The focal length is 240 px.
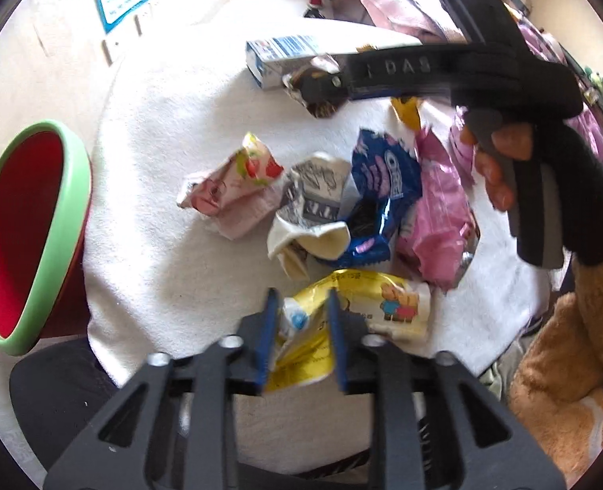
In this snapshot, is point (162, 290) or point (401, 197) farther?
point (401, 197)

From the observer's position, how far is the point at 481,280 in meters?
0.206

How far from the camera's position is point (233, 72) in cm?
21.1

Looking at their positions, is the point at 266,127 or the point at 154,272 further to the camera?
the point at 266,127

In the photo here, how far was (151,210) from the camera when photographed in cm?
16.1

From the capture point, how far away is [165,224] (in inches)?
6.36

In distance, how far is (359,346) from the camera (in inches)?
3.03

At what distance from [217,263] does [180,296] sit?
0.036 metres

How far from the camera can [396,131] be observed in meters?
0.228

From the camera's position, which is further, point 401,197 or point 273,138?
point 273,138

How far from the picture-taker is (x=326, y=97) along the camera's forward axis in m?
0.150

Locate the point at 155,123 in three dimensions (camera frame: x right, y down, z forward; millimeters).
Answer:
(-140, -114, 180)

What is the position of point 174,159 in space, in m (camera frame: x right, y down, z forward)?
(-0.107, -0.071, 0.175)

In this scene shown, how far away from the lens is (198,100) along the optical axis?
7.63 inches

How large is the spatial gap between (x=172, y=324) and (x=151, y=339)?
0.020m

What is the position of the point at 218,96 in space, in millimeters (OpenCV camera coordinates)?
(-83, -146, 199)

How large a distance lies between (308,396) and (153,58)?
16.01 inches

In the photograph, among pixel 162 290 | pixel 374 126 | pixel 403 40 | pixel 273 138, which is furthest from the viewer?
pixel 403 40

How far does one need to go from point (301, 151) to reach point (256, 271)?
0.355ft

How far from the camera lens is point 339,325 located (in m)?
0.089

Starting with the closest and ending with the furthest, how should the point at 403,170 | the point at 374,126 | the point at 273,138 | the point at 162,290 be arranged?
the point at 162,290, the point at 403,170, the point at 273,138, the point at 374,126

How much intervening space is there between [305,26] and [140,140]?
300mm

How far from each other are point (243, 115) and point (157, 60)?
173 millimetres
